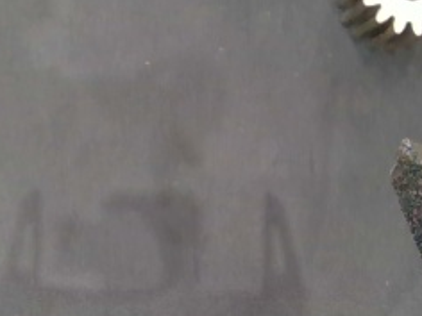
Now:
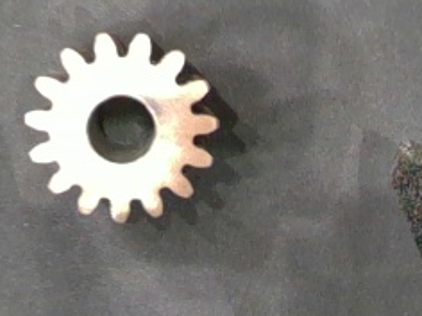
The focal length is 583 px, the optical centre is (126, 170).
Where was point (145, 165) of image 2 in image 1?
[421, 4]
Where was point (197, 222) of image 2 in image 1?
[404, 77]
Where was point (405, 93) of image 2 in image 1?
out of view
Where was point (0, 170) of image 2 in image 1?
[299, 9]
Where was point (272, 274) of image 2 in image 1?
out of view
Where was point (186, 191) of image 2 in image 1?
out of view
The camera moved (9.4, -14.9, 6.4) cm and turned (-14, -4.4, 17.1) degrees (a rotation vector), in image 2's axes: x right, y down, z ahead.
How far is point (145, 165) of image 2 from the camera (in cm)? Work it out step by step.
In image 1: (421, 4)
Lens distortion: small
With the camera's turn undone = (421, 4) rotated by (14, 4.4, -17.1) degrees = (426, -281)
Shift in y = -281 − 165 = -446 px
Pixels from centre = -281 − 170 = -451 px
Depth = (focal length × move down − pixels from centre × move ahead) / shift = (583 × (-14.9) − (-451) × 6.4) / (-446) = (-8686.7 − (-2886.4)) / (-446) = -5800.3 / (-446) = 13.0 cm
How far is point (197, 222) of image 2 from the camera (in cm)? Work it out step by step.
In image 1: (404, 77)
Lens distortion: small
With the camera's turn undone = (404, 77) rotated by (14, 4.4, -17.1) degrees = (422, -183)
Shift in y = -183 − 222 = -405 px
Pixels from centre = -183 − 170 = -353 px
Depth = (focal length × move down − pixels from centre × move ahead) / shift = (583 × (-14.9) − (-353) × 6.4) / (-405) = (-8686.7 − (-2259.2)) / (-405) = -6427.5 / (-405) = 15.9 cm
